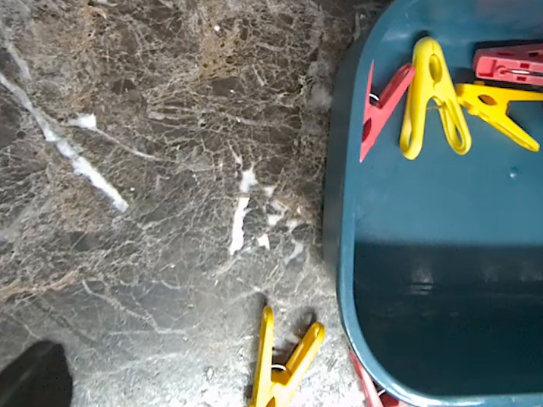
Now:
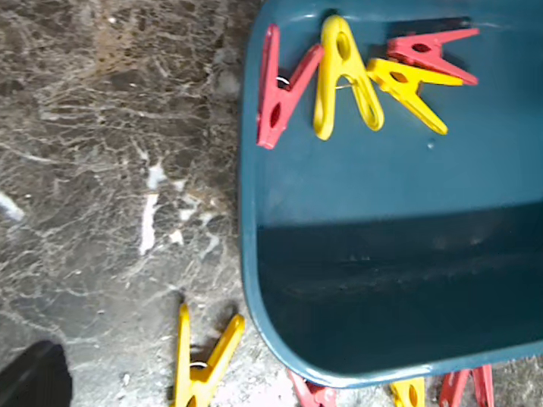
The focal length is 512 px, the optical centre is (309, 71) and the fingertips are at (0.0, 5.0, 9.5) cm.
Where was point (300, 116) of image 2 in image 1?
[388, 133]
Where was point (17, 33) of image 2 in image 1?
[132, 36]
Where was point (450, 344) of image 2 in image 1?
[527, 379]
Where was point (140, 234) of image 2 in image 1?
[230, 235]
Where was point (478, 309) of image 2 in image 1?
out of view
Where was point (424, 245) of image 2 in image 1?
[502, 275]
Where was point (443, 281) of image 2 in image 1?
[519, 315]
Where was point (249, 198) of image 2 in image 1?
[350, 209]
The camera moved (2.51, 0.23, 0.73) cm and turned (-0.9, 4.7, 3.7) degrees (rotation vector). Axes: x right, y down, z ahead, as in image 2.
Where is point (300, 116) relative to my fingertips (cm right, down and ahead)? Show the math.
In image 1: (388, 133)
Lens distortion: small
With the camera's turn undone = (388, 133) rotated by (0.9, -4.7, -3.7) degrees = (349, 120)
Disparity in x = 349 - 300 = 49 px
Pixels from centre = 349 - 309 = 40 px
Depth = (focal length * move right - pixels from centre * move ahead) / disparity = (512 * 2.51 - 40 * 0.73) / 49 = (1285.12 - 29.2) / 49 = 1255.92 / 49 = 25.6 cm
Right of the camera ≈ -0.4 cm
Down from the camera ≈ 2.1 cm
From the fingertips = (right, down, depth) - fingertips = (-0.4, 2.1, 25.6) - (0.0, 5.0, 9.5) = (-0.4, -2.9, 16.1) cm
Between the fingers? no
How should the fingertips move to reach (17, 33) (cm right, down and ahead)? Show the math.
In image 1: (132, 36)
Lens distortion: small
With the camera's turn undone = (132, 36) rotated by (0.9, -4.7, -3.7) degrees = (81, 40)
Disparity in x = 81 - 17 = 64 px
Pixels from centre = 81 - 309 = -228 px
Depth = (focal length * move right - pixels from centre * move ahead) / disparity = (512 * 2.51 - (-228) * 0.73) / 64 = (1285.12 - (-166.44)) / 64 = 1451.56 / 64 = 22.7 cm
Right of the camera = (x - centre x) * depth / focal length = (17 - 309) * 22.7 / 512 = -12.9 cm
Down from the camera = (y - centre y) * depth / focal length = (33 - 71) * 22.7 / 512 = -1.7 cm
From the fingertips = (right, down, depth) - fingertips = (-12.9, -1.7, 22.7) - (0.0, 5.0, 9.5) = (-12.9, -6.7, 13.2) cm
Between the fingers? no
